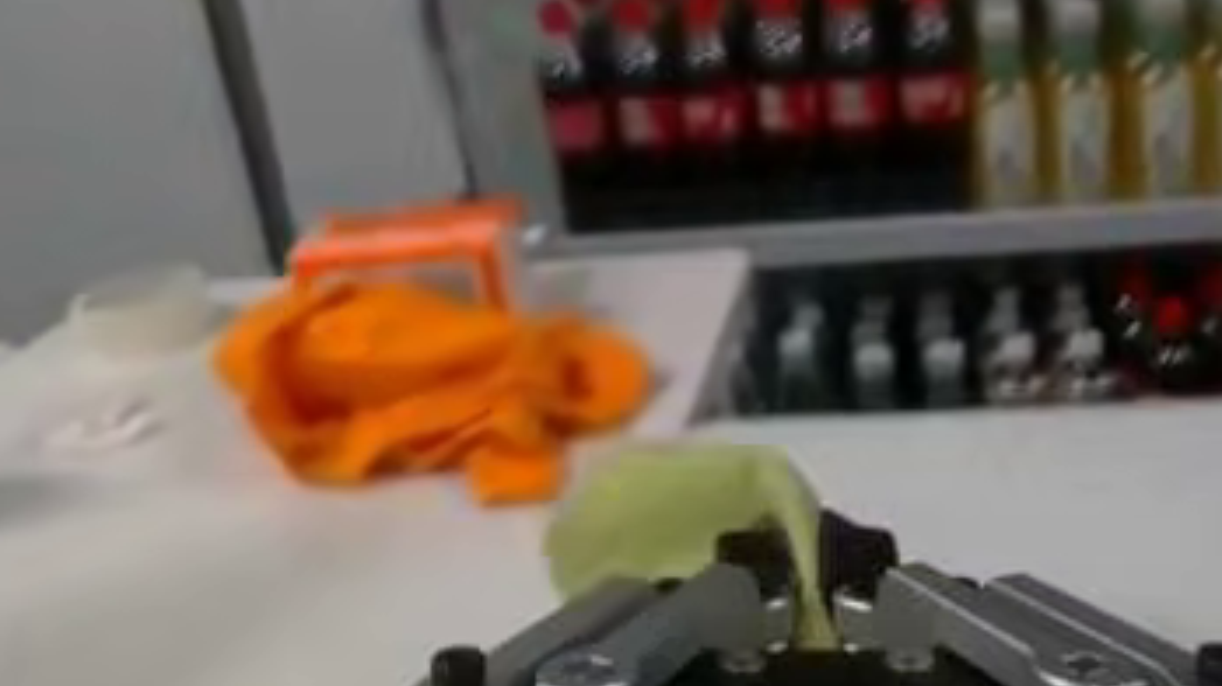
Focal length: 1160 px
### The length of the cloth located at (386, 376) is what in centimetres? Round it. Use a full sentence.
The real-world length of the cloth located at (386, 376) comes to approximately 25 cm.

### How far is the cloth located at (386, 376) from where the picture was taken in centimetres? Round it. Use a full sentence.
The z-distance from the camera to the cloth located at (386, 376) is 69 cm.

